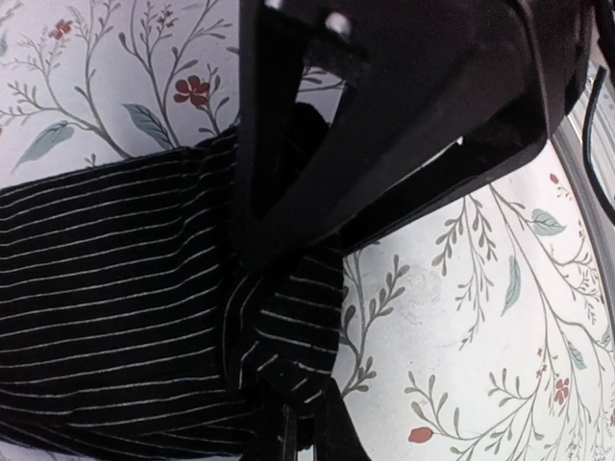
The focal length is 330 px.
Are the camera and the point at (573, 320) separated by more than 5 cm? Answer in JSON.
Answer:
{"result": true}
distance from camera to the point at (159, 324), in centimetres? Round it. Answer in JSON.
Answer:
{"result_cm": 9}
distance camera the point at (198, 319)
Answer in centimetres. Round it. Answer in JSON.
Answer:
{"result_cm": 9}
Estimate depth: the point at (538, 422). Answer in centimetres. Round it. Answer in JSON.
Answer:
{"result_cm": 12}
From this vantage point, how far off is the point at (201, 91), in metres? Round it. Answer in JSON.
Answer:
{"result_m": 0.12}
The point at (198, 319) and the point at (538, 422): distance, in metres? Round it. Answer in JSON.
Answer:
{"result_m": 0.17}
